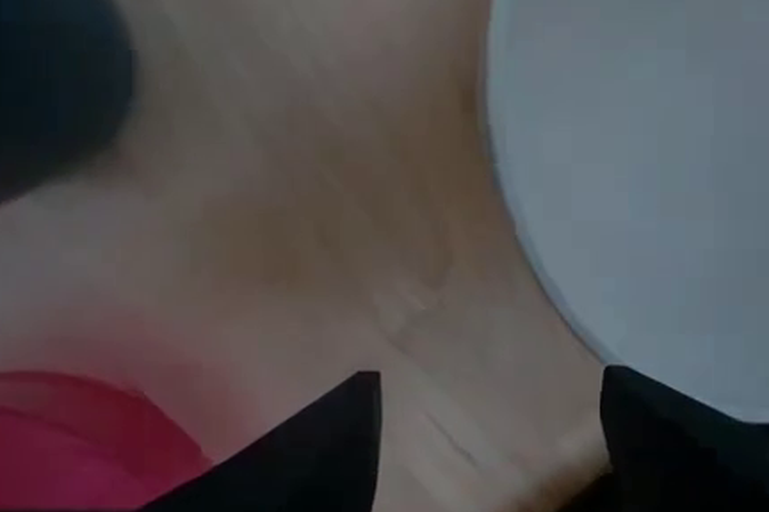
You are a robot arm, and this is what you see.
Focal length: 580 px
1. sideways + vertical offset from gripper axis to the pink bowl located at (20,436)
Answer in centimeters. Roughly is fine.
Left by 13 cm / down by 4 cm.
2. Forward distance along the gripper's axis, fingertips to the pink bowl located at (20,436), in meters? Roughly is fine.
Around 0.04 m.
